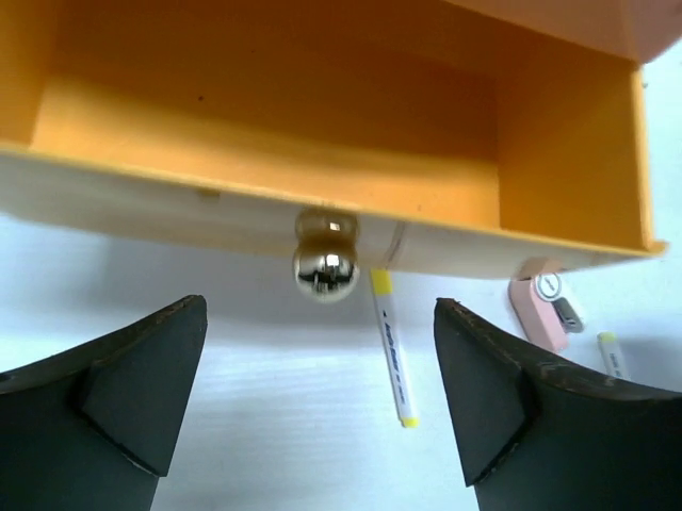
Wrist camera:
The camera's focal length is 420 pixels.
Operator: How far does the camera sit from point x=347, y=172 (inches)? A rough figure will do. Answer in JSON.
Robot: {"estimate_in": 8}
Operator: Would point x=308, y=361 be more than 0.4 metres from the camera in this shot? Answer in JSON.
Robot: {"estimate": false}
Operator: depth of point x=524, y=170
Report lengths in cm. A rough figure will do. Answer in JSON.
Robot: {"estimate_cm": 20}
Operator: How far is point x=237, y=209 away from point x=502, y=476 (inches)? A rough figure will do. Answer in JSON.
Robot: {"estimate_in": 4}
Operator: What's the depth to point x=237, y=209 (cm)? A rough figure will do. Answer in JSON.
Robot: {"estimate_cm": 12}
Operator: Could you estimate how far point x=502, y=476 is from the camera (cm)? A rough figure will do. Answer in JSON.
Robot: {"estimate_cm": 9}
